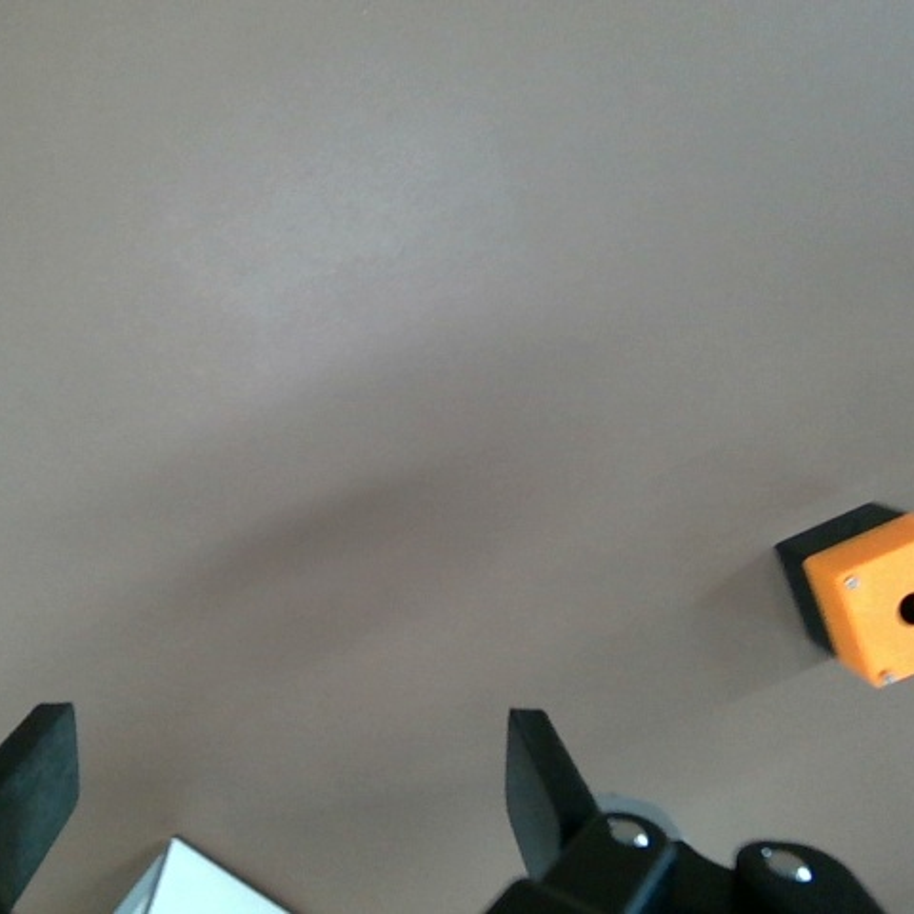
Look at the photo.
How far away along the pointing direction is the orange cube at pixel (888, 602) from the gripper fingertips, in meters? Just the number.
0.254

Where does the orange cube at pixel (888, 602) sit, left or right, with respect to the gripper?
right

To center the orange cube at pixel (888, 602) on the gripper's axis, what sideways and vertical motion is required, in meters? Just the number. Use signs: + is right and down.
[0.328, 0.054]

